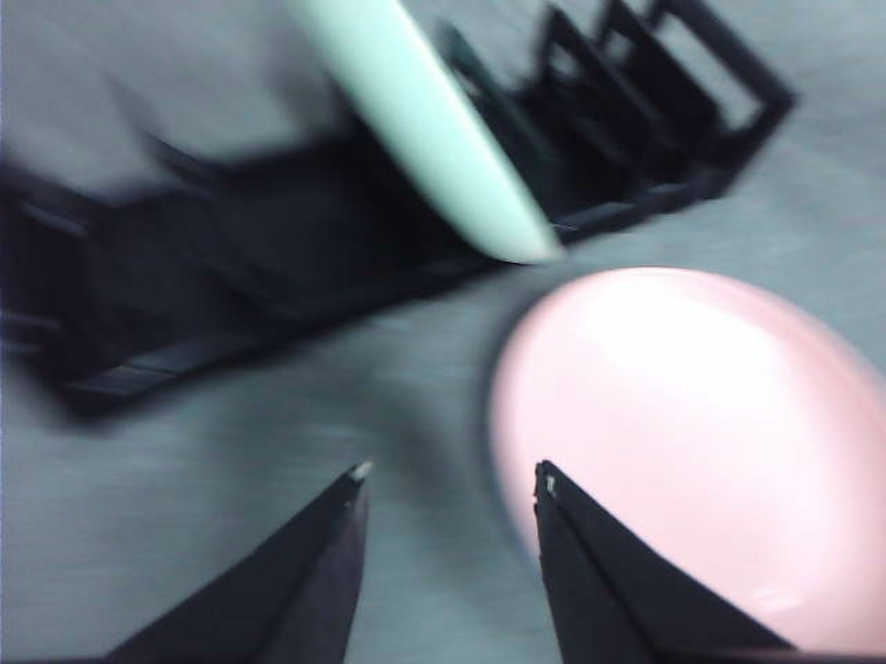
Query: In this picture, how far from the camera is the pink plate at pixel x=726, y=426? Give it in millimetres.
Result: About 317 mm
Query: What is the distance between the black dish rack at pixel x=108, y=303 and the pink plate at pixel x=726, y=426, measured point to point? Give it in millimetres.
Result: About 301 mm
